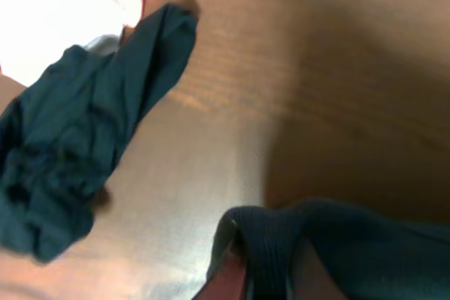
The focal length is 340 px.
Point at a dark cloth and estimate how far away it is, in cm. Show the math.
Pixel: (65, 124)
Endpoints: (24, 91), (123, 149)
Apparent span = √((123 − 24)² + (149 − 91)²) = 115 px
Physical span ≈ 11.8 cm
Depth = focal length × physical span ÷ apparent span = 340 × 11.8 ÷ 115 = 34.9 cm
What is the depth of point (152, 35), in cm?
33.0
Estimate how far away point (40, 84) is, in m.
0.343
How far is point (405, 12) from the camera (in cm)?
39.4
